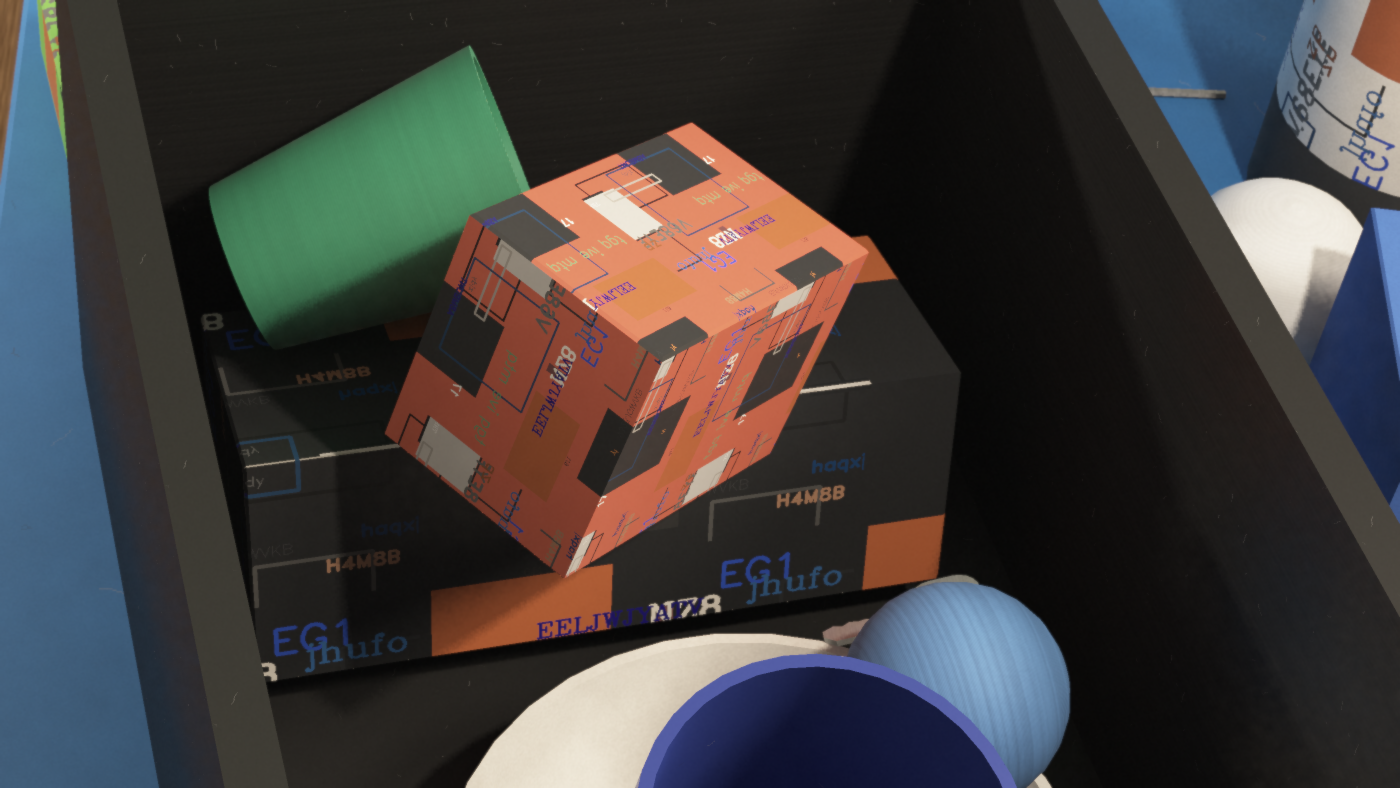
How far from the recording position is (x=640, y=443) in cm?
64.5

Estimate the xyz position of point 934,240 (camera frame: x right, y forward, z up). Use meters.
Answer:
(0.070, 0.828, 0.046)

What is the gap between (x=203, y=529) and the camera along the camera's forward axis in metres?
0.569

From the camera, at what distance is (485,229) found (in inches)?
25.22

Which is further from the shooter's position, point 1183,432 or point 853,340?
point 853,340

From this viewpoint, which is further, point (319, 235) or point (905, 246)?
point (905, 246)

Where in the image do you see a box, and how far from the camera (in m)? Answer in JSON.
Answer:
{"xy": [621, 343], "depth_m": 0.629}

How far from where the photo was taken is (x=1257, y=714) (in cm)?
66.0

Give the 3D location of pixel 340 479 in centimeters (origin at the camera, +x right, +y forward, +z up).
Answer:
(-9.1, 70.1, -2.2)

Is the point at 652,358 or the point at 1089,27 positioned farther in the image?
the point at 1089,27

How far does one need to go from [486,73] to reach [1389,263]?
0.842ft

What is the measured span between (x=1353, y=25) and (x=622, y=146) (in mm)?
235

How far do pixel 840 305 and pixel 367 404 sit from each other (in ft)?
0.409

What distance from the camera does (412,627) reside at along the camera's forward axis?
734mm

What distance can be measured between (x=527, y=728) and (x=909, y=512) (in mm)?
132

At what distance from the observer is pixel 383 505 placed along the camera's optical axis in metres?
0.709

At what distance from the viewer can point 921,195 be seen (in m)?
0.834

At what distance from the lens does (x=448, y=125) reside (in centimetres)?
69.8
